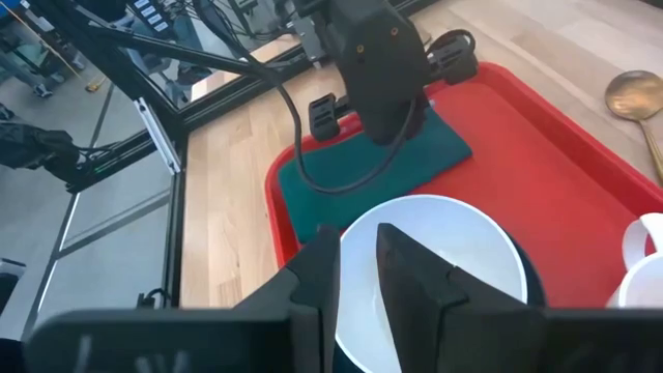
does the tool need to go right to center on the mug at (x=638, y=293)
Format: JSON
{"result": true}
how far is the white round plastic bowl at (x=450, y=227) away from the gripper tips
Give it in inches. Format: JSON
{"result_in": 8.0}
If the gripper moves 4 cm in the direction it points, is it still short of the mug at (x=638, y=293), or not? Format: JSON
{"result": true}
